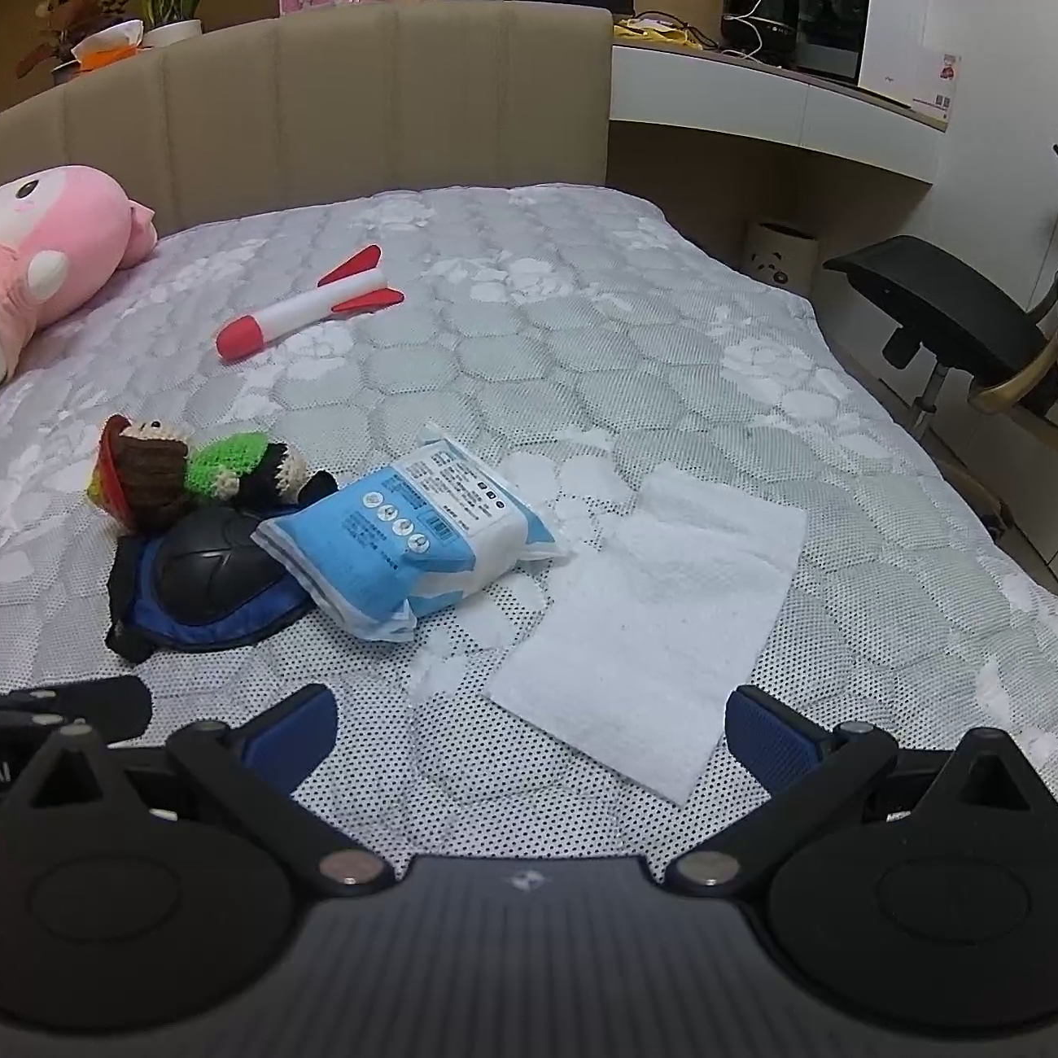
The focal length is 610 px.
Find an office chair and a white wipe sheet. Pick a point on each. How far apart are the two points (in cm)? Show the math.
Office chair: at (1017, 326), depth ≈ 73.8 cm
White wipe sheet: at (655, 615), depth ≈ 28.5 cm
Gap in the image plane ≈ 88.0 cm
Depth gap = 73.8 - 28.5 = 45.3 cm
Straight-line distance = √(gap in the image plane² + depth gap²) = √(88.0² + 45.3²) = 99.0 cm
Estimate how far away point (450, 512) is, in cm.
26.7
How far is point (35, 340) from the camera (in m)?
0.51
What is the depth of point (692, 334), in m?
0.49
